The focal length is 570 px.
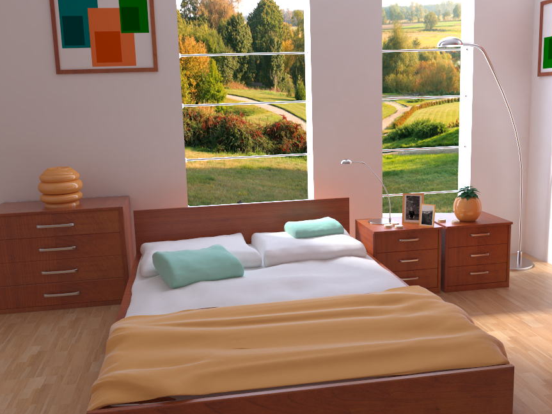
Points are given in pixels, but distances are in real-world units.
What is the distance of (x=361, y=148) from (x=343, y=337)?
6.91ft

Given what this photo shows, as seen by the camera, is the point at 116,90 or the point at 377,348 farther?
the point at 116,90

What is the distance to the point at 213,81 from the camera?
5823 millimetres

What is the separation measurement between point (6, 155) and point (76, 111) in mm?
533

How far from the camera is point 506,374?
1.97m

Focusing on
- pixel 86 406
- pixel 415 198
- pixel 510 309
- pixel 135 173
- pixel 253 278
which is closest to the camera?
pixel 86 406

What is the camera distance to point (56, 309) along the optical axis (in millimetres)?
3495

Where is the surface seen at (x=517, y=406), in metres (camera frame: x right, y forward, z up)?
(0.96, 2.28, -0.79)

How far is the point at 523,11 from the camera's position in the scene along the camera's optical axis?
406cm

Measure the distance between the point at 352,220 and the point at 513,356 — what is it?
165cm

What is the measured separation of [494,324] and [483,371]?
121 cm

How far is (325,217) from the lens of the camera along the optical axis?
384cm

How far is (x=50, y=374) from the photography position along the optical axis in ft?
8.72

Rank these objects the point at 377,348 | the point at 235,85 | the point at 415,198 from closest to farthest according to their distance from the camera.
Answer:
the point at 377,348, the point at 415,198, the point at 235,85

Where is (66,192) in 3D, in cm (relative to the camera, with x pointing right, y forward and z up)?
(-128, 347, 9)

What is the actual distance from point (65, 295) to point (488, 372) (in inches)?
99.0

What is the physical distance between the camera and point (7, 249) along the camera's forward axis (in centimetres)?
339

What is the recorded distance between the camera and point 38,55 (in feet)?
11.8

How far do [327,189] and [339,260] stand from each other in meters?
0.93

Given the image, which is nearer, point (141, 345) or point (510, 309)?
point (141, 345)

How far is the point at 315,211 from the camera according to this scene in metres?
3.81

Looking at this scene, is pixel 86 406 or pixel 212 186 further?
pixel 212 186

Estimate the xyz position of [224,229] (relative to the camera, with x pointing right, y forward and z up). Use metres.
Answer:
(-0.34, 3.74, -0.15)
